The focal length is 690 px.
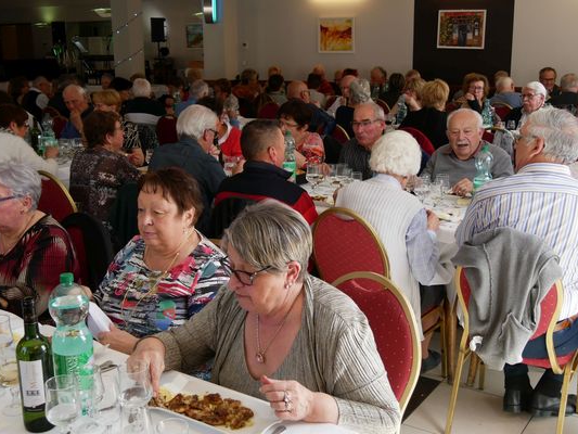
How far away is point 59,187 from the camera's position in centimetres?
411

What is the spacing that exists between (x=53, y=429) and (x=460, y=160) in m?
3.60

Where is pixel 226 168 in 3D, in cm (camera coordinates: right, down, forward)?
(-48, -37, 532)

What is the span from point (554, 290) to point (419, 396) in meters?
1.10

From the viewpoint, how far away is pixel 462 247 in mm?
2879

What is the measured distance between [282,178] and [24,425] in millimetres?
2158

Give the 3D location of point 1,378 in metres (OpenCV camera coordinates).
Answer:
(-0.84, 0.47, 2.01)

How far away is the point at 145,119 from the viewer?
8228 millimetres

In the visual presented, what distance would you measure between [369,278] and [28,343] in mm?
1071

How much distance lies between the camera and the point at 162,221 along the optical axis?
2.58 m

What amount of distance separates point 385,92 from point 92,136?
6.56 m

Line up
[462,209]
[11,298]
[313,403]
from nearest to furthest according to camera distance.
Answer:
[313,403], [11,298], [462,209]

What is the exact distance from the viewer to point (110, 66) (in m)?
18.1

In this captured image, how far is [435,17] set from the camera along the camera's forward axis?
488 inches

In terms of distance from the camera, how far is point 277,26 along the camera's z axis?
14.2m

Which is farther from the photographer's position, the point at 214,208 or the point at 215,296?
the point at 214,208

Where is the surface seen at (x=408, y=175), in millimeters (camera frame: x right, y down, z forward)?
(599, -210, 3487)

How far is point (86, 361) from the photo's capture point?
5.99 ft

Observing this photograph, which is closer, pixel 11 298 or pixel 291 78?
pixel 11 298

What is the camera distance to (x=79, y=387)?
174 cm

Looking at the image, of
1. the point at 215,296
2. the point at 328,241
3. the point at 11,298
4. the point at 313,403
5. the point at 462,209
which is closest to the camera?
the point at 313,403

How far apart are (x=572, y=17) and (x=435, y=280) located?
360 inches

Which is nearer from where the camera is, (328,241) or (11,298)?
(11,298)
